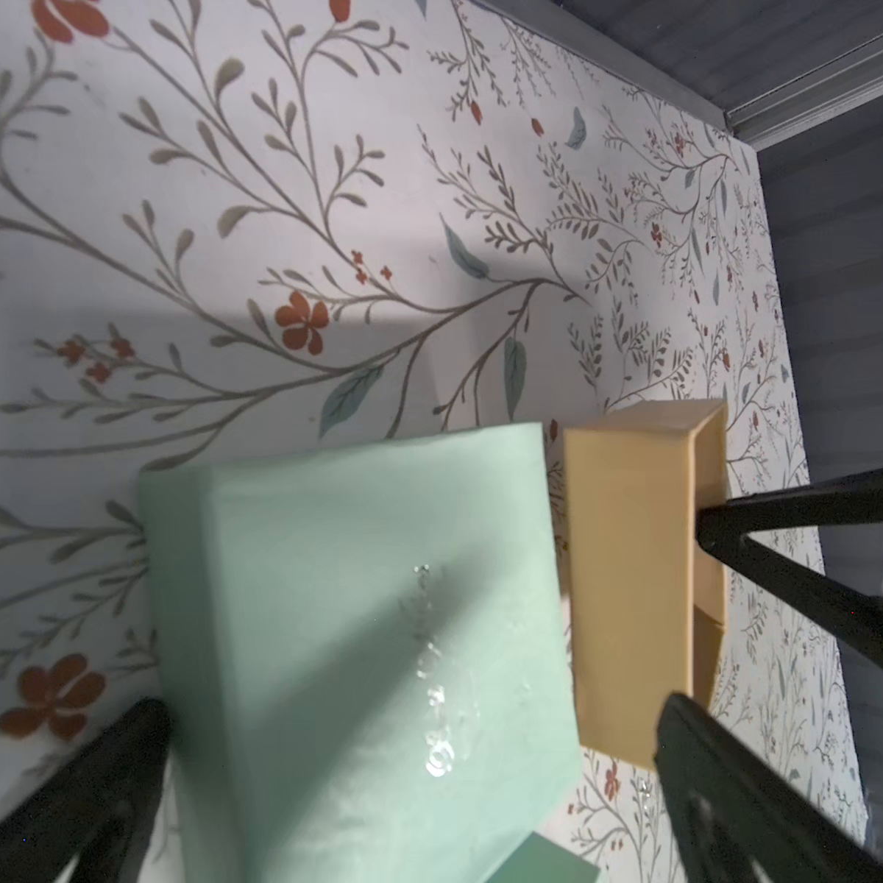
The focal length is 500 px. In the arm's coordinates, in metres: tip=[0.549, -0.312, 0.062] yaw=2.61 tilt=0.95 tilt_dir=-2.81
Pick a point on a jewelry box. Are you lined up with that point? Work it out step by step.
Jewelry box: at (353, 580)
Spot straight below the gripper: (408, 721)
Gap right in the picture ~ -0.015 m
Gap up in the picture ~ 0.025 m
Picture right, in the arm's axes = (cos(yaw), sin(yaw)) = (cos(2.61), sin(2.61)) = (-0.862, 0.507)
Picture up, in the arm's axes = (-sin(yaw), cos(yaw)) = (-0.507, -0.862)
Move = gap right * picture right + gap up * picture up = -0.015 * (-0.862, 0.507) + 0.025 * (-0.507, -0.862) = (0.000, -0.029) m
Goal = tip + move = (0.549, -0.312) + (0.000, -0.029) = (0.549, -0.341) m
Length of the move = sqrt(0.000**2 + (-0.029)**2) = 0.029 m
Lined up (within 0.02 m)? 0.029 >= 0.02, so no
